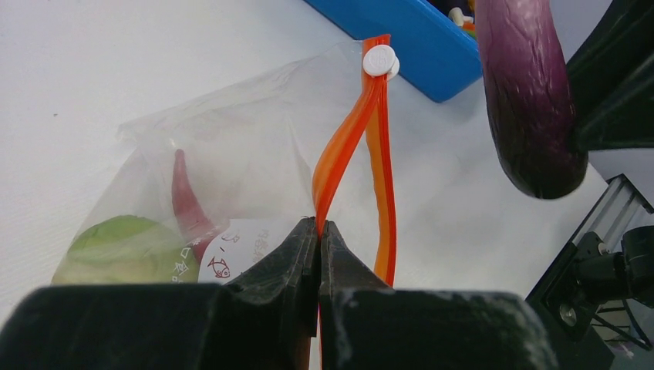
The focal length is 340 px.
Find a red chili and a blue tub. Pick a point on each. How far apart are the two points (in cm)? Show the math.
Red chili: pixel (196, 225), depth ≈ 33.4 cm
Blue tub: pixel (436, 52), depth ≈ 47.1 cm
Gap across the image ≈ 36.6 cm
Depth gap = 47.1 − 33.4 = 13.7 cm
Total distance = √(gap across the image² + depth gap²) = √(36.6² + 13.7²) = 39.1 cm
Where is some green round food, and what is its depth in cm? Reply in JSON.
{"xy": [128, 250], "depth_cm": 29.1}
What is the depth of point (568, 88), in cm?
17.2
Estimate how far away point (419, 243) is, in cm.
42.7
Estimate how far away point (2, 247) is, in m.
0.275
